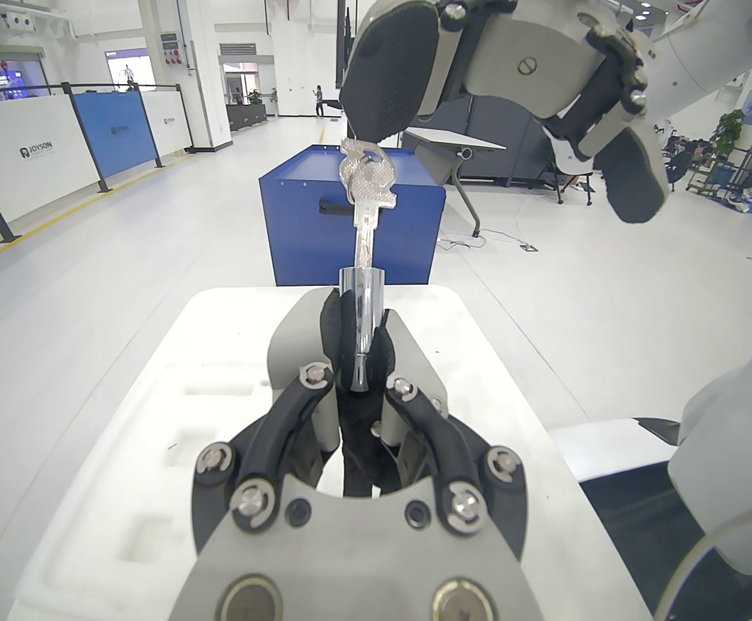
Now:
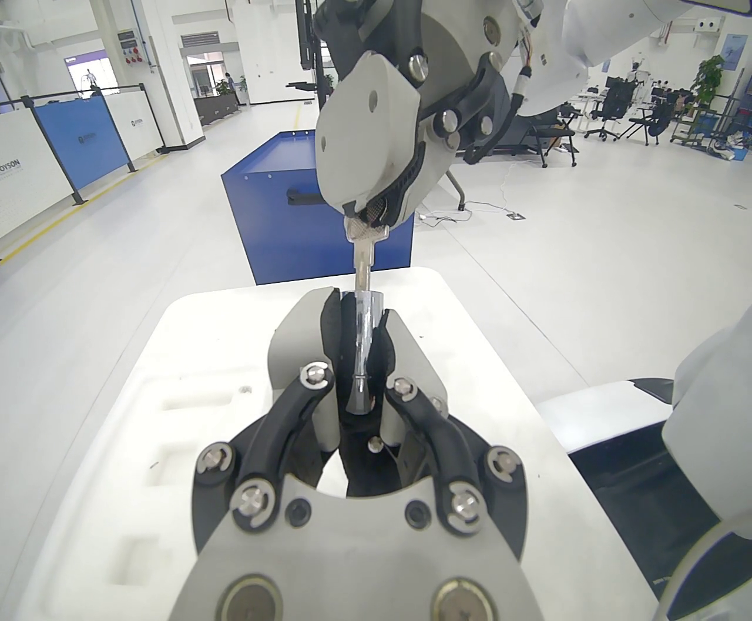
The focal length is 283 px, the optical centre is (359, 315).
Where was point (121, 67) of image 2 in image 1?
[160, 67]
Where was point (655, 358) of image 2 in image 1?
[659, 400]
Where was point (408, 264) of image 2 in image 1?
[425, 282]
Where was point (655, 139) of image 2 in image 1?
[672, 186]
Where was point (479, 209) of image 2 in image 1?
[493, 237]
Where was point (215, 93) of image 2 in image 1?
[246, 101]
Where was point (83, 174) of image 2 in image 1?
[111, 164]
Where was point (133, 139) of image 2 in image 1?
[163, 136]
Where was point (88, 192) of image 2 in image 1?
[114, 181]
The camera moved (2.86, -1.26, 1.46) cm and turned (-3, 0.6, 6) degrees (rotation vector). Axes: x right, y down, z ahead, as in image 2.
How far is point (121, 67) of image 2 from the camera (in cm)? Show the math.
In image 1: (160, 67)
Lens distortion: too large to triangulate
Depth by eye ≈ 395.9 cm
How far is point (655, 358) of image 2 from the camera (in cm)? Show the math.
In image 1: (659, 400)
Lens distortion: too large to triangulate
Depth by eye ≈ 119.2 cm
